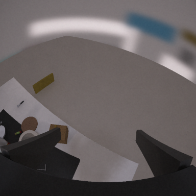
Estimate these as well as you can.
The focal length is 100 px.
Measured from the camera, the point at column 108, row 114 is 1669 mm away.
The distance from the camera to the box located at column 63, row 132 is 396 mm.
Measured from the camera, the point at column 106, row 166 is 356 mm away.
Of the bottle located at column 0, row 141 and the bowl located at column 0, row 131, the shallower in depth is the bottle.
